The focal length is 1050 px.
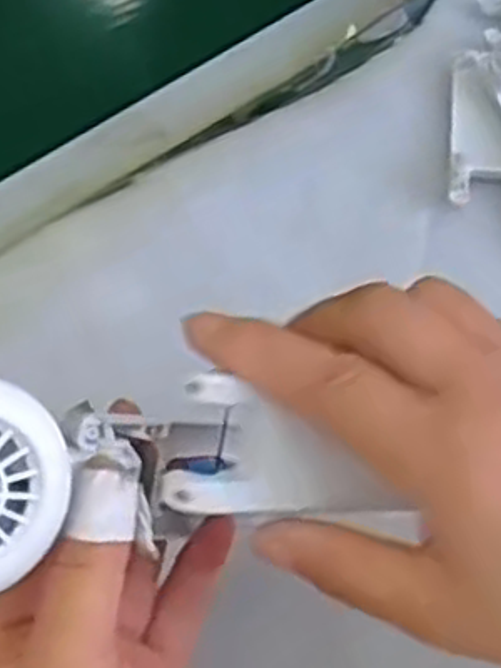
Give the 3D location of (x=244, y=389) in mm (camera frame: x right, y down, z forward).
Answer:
(-1, 15, 279)

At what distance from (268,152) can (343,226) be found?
0.188 ft

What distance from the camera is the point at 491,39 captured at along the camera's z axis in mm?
543

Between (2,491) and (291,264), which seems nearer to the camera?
(2,491)

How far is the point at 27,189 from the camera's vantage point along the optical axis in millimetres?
529

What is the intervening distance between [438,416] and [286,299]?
0.747ft

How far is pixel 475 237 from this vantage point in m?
0.482

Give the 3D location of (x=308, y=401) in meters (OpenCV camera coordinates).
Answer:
(0.015, 0.017, 0.270)

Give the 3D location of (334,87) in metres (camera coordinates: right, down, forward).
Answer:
(0.045, -0.132, 0.554)

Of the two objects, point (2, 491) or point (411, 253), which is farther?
point (411, 253)

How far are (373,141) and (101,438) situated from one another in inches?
10.67

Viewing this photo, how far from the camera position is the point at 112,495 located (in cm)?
28.8

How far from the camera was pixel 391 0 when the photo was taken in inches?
22.87

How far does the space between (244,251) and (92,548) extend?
239 mm

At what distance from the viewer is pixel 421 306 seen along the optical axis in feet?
0.919

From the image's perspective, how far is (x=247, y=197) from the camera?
51.0 cm

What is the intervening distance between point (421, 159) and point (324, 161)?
48 millimetres

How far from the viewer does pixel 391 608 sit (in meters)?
0.270

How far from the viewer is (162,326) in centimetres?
48.2
